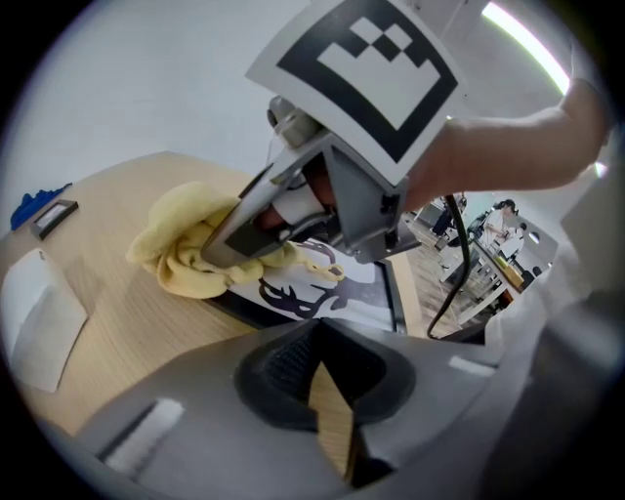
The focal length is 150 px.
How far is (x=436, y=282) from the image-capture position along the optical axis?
166.5 cm

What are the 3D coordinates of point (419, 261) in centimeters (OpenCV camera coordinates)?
(161.2, 17.8, 195.2)

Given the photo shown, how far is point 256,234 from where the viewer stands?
0.099m

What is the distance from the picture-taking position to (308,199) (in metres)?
0.093

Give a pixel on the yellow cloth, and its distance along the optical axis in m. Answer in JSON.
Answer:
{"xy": [185, 243], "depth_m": 0.112}

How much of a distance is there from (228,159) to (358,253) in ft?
3.586

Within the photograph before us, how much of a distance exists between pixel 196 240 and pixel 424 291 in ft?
6.575

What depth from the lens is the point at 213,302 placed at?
0.349 ft

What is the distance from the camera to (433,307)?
129.4 centimetres

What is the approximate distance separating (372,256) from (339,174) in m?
0.090

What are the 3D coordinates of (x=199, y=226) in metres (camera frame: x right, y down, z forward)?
(-0.102, -0.021, 0.112)

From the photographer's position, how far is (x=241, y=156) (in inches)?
35.52

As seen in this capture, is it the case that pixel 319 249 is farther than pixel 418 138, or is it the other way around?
pixel 319 249

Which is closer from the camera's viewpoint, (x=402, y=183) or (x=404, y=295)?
(x=402, y=183)

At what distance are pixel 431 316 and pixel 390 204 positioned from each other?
1.745 m

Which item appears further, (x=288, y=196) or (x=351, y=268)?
(x=351, y=268)

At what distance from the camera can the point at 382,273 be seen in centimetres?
19.4

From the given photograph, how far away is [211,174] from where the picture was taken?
315 mm
